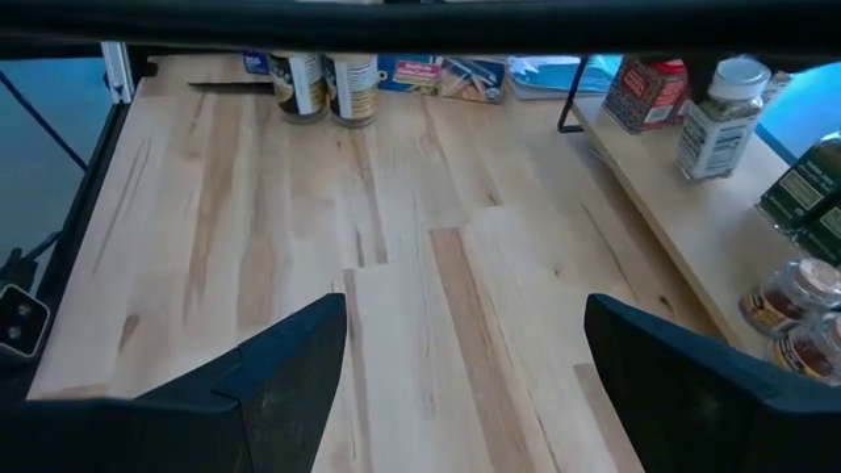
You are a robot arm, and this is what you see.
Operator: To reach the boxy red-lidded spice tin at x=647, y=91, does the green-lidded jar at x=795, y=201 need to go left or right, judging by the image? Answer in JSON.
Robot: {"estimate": "left"}
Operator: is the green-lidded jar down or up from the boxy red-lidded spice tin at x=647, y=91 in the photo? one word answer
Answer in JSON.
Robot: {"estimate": "down"}
